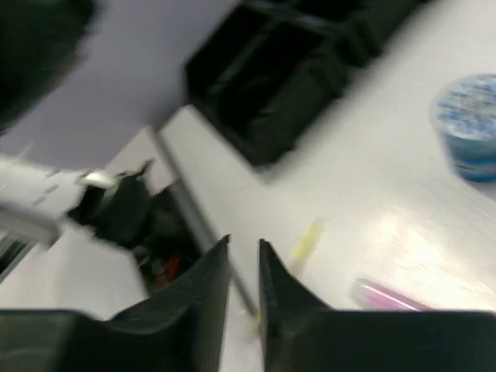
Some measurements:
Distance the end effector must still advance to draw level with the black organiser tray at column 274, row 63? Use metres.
0.40 m
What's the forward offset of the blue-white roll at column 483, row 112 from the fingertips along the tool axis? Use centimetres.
15 cm
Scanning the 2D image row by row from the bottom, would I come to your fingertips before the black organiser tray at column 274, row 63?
yes
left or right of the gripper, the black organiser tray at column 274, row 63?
right
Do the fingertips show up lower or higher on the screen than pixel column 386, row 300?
higher
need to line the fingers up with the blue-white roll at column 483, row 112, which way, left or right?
right
